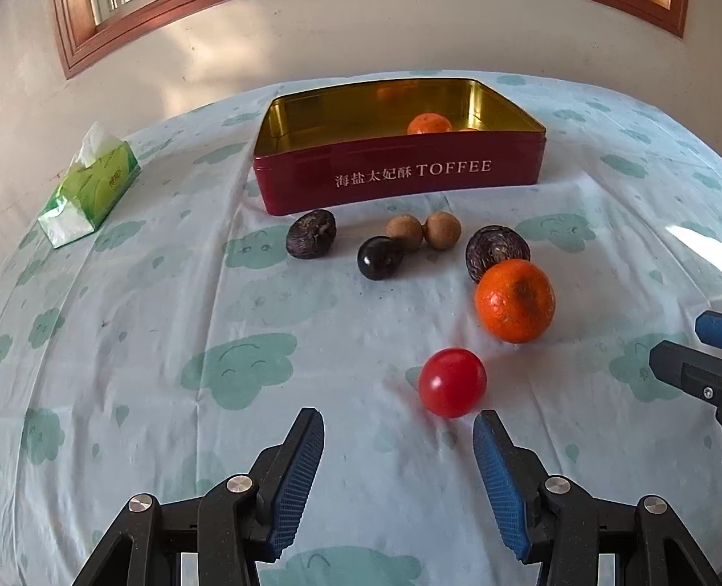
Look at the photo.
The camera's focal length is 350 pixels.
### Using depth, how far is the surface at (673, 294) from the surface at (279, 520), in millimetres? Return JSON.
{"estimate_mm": 265}

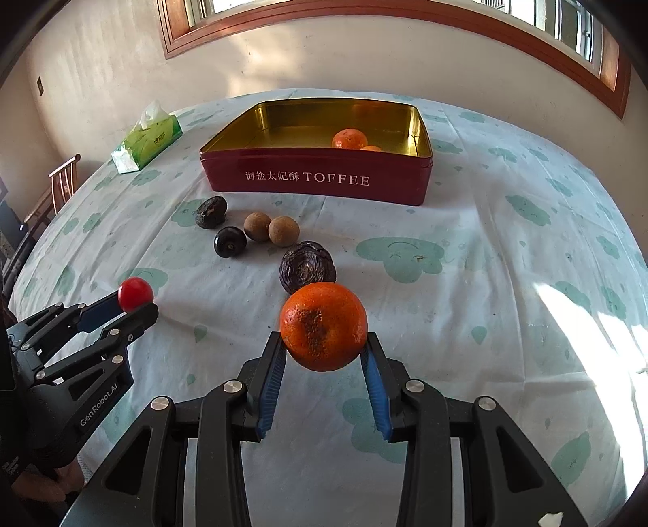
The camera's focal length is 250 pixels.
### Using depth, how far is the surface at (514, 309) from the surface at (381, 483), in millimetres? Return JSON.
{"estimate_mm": 151}

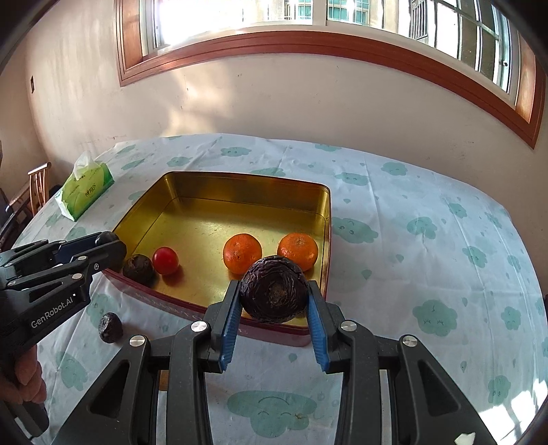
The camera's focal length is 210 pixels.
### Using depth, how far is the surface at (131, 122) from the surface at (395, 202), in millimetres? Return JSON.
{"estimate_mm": 1002}

